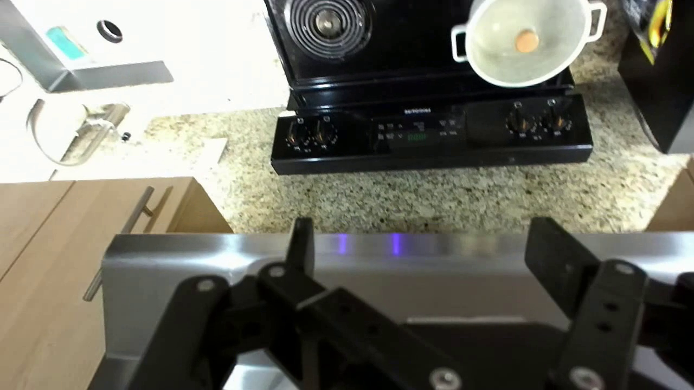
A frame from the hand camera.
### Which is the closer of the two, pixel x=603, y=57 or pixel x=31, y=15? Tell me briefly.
Pixel x=603, y=57 is closest.

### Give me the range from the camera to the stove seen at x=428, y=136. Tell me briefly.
Roughly 95.7 centimeters from the viewpoint.

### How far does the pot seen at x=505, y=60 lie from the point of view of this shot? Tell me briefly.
About 91.1 centimeters.

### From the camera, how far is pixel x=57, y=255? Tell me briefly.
It's roughly 63.2 centimeters from the lens.

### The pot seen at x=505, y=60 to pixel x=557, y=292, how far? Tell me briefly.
The distance is about 89.1 centimeters.

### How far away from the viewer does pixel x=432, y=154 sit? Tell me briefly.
93.3 centimeters from the camera.

